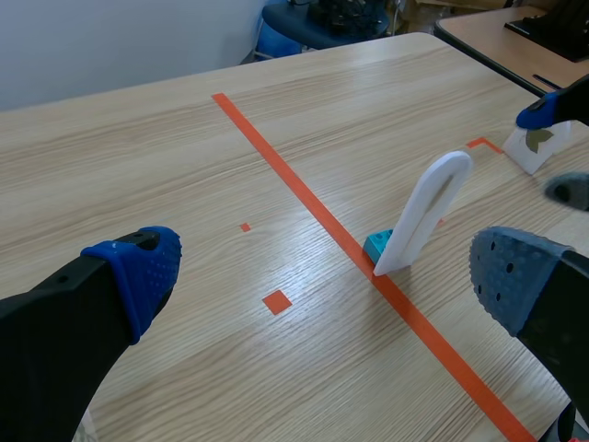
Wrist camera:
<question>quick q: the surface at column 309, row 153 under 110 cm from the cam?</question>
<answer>yes</answer>
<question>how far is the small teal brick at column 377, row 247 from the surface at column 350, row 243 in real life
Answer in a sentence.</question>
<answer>distance from the surface at column 350, row 243 to the small teal brick at column 377, row 247 is roughly 0.035 m</answer>
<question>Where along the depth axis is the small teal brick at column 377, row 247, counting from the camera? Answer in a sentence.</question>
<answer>Along the camera's viewing axis, the small teal brick at column 377, row 247 is 0.354 m out.</answer>
